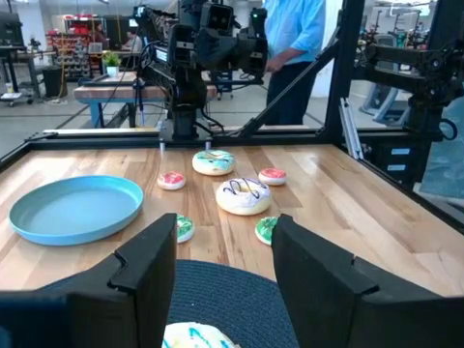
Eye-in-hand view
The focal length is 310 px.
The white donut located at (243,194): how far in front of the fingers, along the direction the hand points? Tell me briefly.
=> 33.0 centimetres in the pointing direction.
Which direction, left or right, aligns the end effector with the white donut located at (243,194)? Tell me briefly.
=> Looks like right.
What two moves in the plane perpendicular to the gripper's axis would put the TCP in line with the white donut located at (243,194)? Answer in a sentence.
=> Move the gripper 5.1 centimetres right and 12.8 centimetres down.
